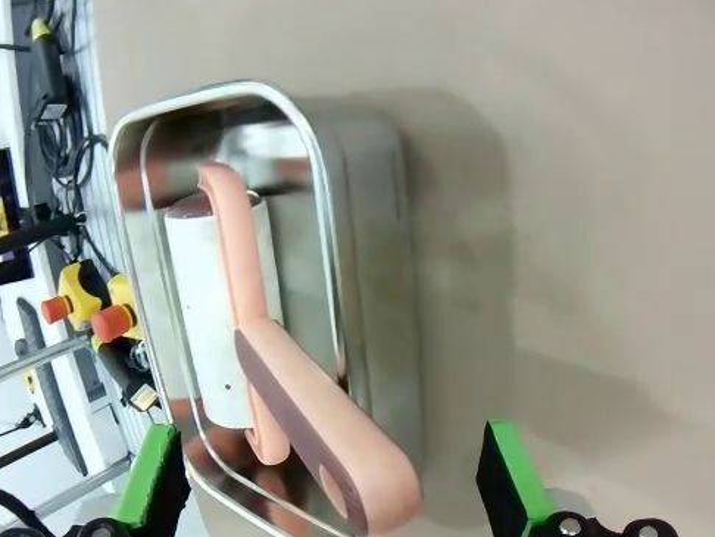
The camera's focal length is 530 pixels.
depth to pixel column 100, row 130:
62 centimeters.
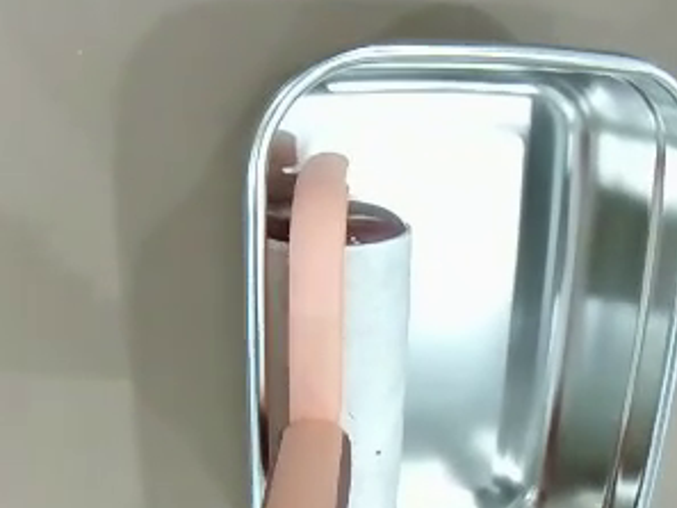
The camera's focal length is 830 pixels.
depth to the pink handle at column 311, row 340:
18 centimeters.
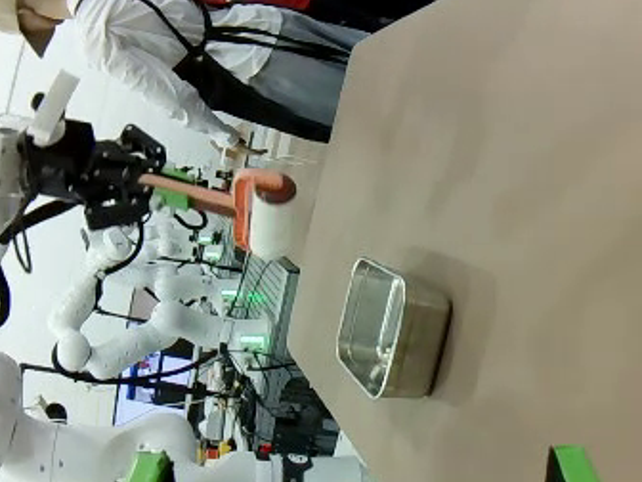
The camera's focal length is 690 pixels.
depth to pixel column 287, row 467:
114 centimeters.
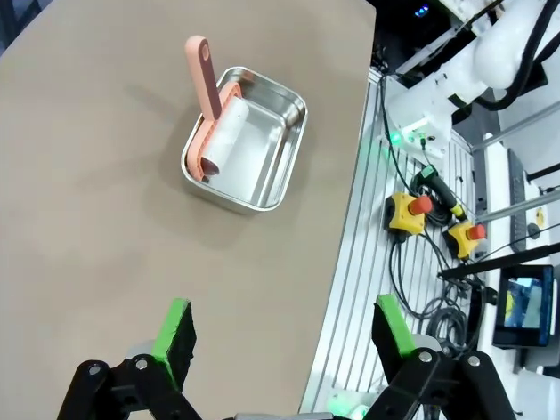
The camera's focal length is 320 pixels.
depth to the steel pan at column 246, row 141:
44 centimeters.
